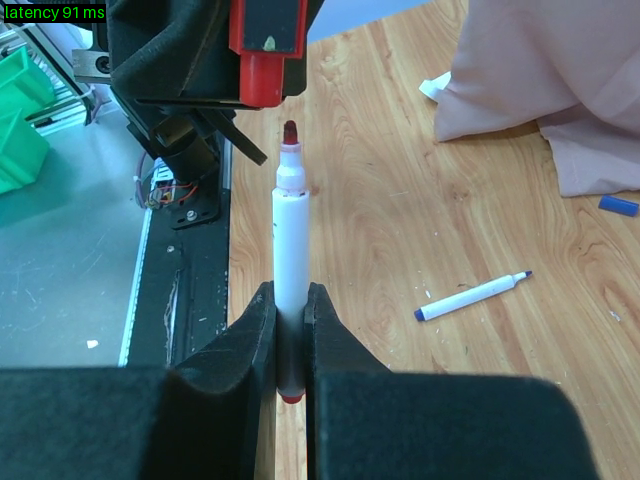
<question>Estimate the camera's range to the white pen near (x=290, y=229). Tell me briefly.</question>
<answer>The white pen near (x=290, y=229) sits 0.104 m from the camera.</answer>
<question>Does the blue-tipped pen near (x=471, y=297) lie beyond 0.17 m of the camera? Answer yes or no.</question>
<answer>Yes.</answer>
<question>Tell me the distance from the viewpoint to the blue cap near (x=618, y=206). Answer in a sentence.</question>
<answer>The camera is separated from the blue cap near (x=618, y=206) by 0.400 m.</answer>
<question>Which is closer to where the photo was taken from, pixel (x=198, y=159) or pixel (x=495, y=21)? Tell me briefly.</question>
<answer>Depth-wise, of pixel (x=198, y=159) and pixel (x=495, y=21), the nearer is pixel (x=495, y=21).</answer>
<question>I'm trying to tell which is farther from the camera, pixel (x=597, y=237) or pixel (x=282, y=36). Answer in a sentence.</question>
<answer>Between pixel (x=597, y=237) and pixel (x=282, y=36), the object deeper in the scene is pixel (x=597, y=237).</answer>
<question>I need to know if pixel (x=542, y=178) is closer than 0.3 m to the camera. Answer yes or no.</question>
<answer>No.</answer>
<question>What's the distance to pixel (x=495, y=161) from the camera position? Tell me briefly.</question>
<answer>Judging by eye, pixel (x=495, y=161) is 0.480 m from the camera.</answer>
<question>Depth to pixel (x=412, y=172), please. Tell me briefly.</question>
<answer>Judging by eye, pixel (x=412, y=172) is 0.507 m from the camera.</answer>
